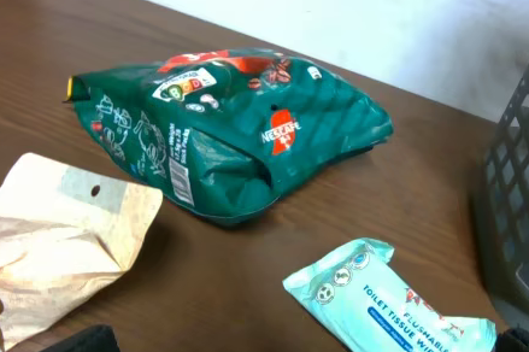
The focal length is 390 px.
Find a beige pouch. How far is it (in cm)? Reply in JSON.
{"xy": [22, 258], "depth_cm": 19.2}
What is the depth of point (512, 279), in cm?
28.4
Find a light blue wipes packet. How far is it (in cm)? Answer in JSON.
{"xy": [421, 351], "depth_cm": 22.0}
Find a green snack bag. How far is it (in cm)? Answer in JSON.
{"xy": [223, 123], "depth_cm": 27.6}
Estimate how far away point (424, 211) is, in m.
0.39
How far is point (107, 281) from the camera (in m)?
0.20
